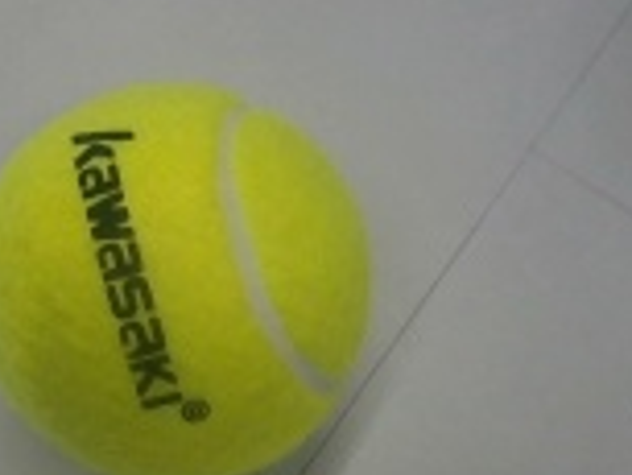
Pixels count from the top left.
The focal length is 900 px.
Between the surface at (138, 406) and the surface at (373, 101), the lens is nearest to the surface at (138, 406).
Between the surface at (357, 183) and the fuzzy yellow ball seen at (171, 282), the lens is nearest to the fuzzy yellow ball seen at (171, 282).
The camera sees the surface at (270, 134) at a depth of 13.7 centimeters.
From the lens, the surface at (249, 150) is about 13.3 centimeters away.
From the surface at (357, 183) to the fuzzy yellow ball seen at (171, 282) it is 9.6 centimeters.
The estimated distance from the surface at (373, 101) to the surface at (270, 134) is 9.2 centimeters.
